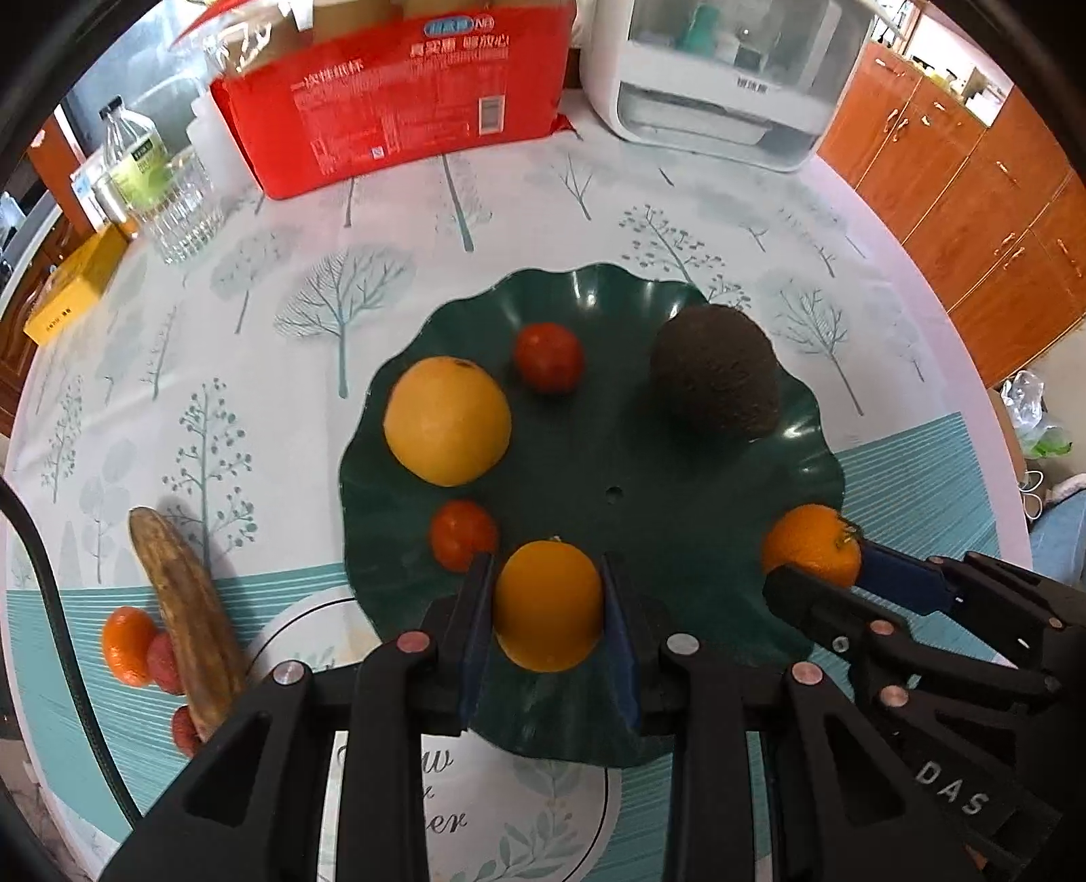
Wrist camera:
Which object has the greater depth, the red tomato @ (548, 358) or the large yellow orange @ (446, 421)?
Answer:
the red tomato
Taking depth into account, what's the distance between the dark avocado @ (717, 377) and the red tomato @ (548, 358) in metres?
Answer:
0.076 m
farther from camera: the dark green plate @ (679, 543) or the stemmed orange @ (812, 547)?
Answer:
the dark green plate
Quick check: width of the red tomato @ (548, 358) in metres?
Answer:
0.033 m
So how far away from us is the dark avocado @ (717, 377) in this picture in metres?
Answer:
0.164 m
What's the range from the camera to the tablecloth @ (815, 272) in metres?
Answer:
0.270 m
